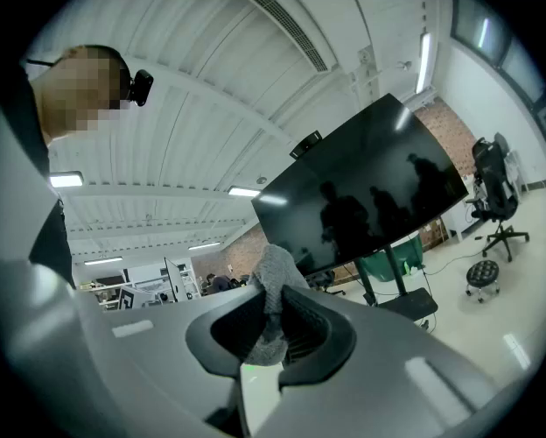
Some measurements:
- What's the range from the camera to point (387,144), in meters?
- 0.520m
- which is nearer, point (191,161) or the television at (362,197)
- The television at (362,197)
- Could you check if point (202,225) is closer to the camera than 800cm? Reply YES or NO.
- YES
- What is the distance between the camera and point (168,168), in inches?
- 66.3in
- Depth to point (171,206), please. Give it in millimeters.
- 2503mm
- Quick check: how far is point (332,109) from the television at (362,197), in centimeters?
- 220.6cm
